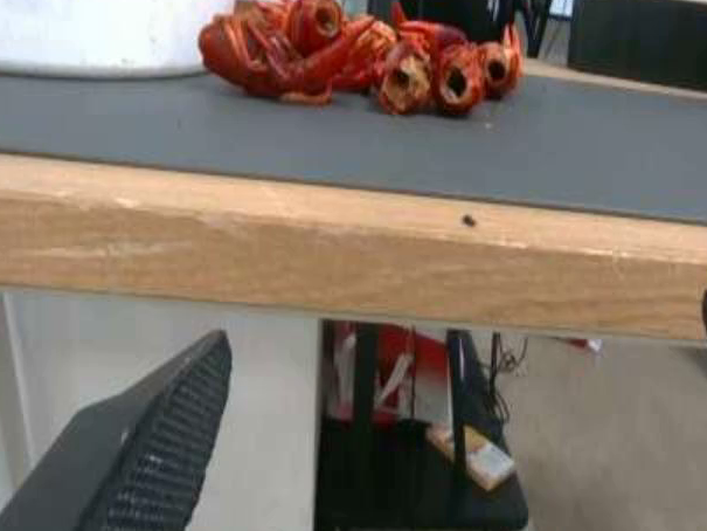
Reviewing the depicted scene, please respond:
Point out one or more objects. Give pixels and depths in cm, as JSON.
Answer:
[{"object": "crayfish", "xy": [358, 57], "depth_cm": 30.2}]

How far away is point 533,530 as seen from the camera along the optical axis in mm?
1127

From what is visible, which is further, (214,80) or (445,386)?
(445,386)

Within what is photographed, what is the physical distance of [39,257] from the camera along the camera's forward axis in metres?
0.167

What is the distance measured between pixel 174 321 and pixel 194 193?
0.771m

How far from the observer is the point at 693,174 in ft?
0.836

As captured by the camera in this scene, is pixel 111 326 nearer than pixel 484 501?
Yes

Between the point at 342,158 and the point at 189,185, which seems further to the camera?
the point at 342,158

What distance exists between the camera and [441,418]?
1.245m

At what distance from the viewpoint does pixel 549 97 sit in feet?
1.379

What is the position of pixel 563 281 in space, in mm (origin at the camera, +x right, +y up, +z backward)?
(64, -4, -167)

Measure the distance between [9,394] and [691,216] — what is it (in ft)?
3.090

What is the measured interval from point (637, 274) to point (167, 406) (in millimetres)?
138

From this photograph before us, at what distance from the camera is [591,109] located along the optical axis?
39.9cm

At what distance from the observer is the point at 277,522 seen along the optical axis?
103.4 cm

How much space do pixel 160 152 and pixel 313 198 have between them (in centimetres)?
6.0

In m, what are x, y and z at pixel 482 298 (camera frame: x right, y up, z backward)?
(0.039, -0.008, -0.168)

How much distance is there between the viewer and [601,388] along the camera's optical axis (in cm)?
164.1
